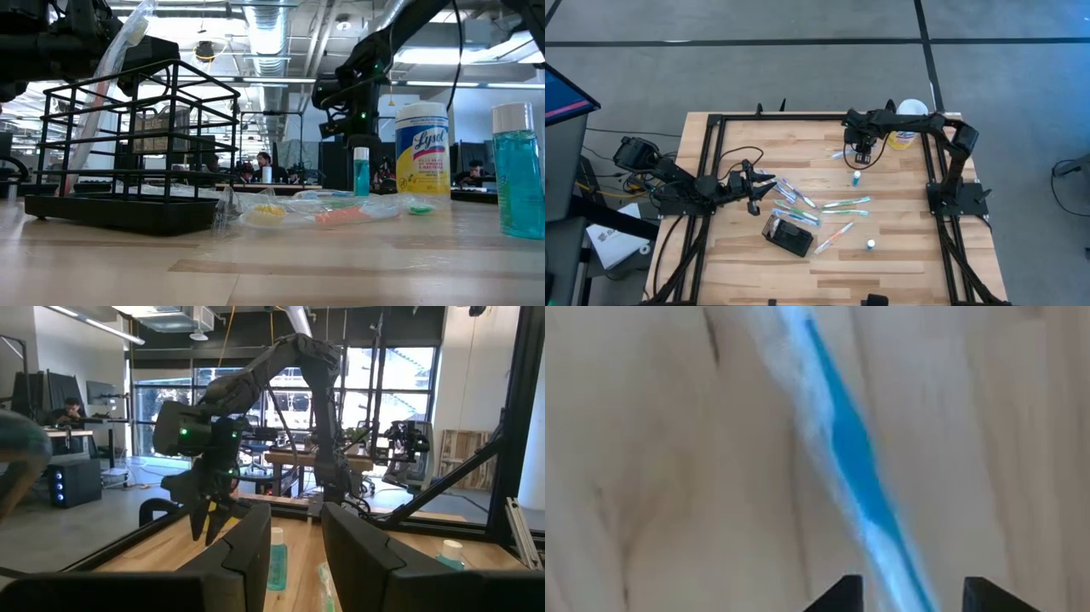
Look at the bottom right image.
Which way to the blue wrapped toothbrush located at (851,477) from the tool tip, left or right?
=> left
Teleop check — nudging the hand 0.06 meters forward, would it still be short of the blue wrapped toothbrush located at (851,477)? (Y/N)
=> N
